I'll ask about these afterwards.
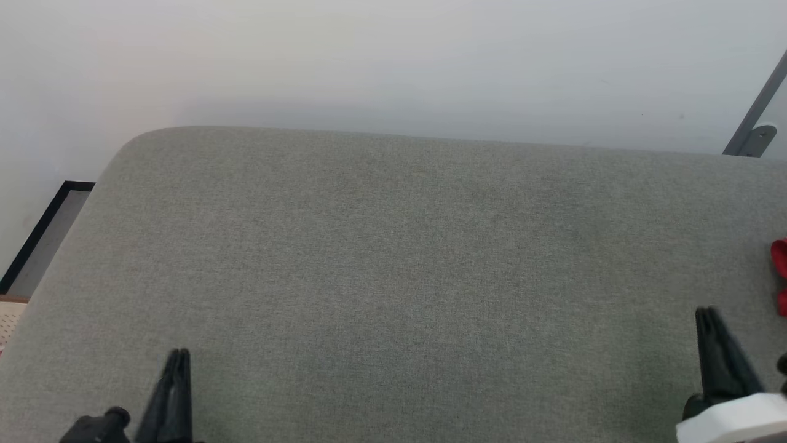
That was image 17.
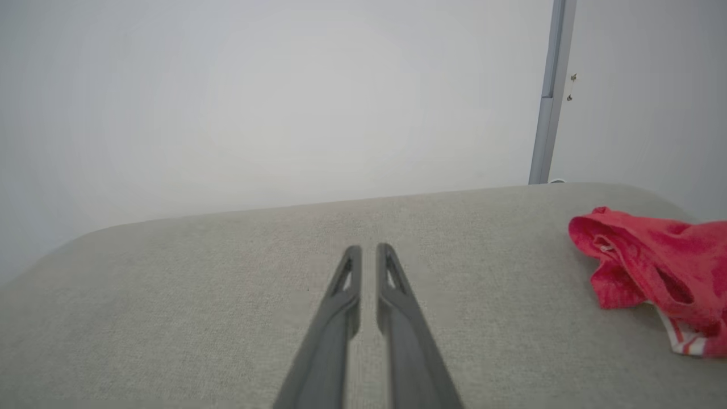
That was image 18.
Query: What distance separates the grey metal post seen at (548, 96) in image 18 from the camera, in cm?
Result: Looks like 52.7 cm.
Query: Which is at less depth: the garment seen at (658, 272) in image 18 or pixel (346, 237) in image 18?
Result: The nearer one is the garment seen at (658, 272) in image 18.
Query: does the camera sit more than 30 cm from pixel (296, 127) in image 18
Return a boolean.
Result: true
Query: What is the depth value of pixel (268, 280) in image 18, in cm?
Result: Around 30.6 cm.
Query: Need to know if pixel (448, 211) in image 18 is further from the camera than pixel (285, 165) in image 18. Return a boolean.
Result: false
